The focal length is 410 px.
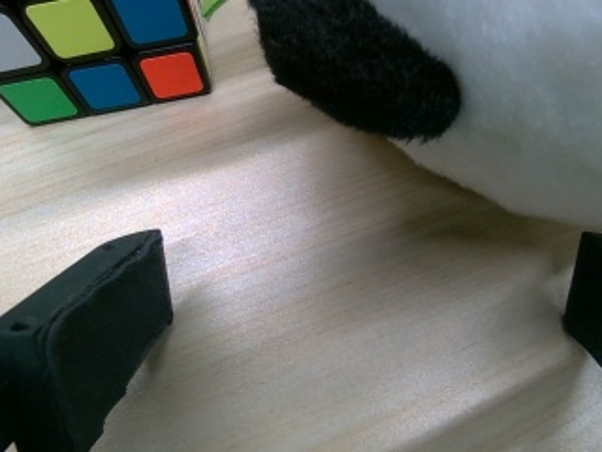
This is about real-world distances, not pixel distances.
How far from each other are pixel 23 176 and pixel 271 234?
0.074 meters

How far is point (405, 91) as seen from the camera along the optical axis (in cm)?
5.5

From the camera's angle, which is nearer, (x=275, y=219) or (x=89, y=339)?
(x=89, y=339)

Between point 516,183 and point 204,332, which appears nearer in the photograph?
point 516,183

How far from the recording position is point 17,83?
0.114 m

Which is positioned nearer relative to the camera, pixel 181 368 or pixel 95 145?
pixel 181 368

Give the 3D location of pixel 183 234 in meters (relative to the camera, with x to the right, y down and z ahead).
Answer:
(-0.030, 0.002, 0.109)

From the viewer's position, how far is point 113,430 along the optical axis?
0.090 metres

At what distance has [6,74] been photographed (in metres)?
0.111

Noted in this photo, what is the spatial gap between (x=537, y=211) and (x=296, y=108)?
77 millimetres

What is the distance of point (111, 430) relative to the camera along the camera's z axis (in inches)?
3.54

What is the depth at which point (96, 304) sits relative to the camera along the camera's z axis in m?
0.067

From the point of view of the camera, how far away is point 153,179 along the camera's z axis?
0.117 m

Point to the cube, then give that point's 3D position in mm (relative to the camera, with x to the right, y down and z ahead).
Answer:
(74,48), at (-57, -45, 107)

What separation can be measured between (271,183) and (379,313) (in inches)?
1.79

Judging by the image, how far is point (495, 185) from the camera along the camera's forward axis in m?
0.070

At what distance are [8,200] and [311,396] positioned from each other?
0.097 metres

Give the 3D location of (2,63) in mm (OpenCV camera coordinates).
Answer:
(-74, -41, 108)
